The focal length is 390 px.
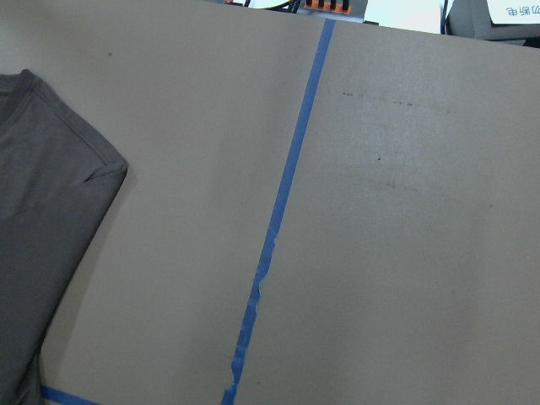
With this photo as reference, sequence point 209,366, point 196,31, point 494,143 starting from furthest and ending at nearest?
point 196,31
point 494,143
point 209,366

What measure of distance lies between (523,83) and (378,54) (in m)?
0.134

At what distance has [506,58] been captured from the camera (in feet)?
1.193

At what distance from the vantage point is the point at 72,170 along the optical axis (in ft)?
1.253

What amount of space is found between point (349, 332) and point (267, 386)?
8.0cm

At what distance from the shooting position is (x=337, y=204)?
0.347 m

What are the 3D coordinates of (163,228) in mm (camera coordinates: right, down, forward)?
(-99, 25, 359)

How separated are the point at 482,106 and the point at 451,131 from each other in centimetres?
3.7

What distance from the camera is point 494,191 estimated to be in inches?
13.21

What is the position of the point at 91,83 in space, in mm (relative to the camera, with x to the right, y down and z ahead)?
(-187, -123, 406)

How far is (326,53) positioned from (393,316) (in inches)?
9.96

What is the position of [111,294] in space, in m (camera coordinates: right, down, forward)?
(-0.143, 0.083, 0.349)

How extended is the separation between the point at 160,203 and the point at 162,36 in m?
0.181

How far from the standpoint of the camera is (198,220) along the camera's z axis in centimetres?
35.7

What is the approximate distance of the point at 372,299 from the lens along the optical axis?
1.065 feet

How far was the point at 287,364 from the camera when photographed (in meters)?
0.319

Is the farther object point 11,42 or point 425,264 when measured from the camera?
point 11,42

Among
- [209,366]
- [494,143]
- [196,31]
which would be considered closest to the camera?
[209,366]

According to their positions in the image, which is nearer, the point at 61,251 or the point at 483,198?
the point at 483,198

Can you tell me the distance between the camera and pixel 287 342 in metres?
0.323

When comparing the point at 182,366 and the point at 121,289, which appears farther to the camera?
the point at 121,289

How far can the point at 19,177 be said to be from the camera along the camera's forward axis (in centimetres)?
38.9

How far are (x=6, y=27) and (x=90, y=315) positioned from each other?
1.112ft
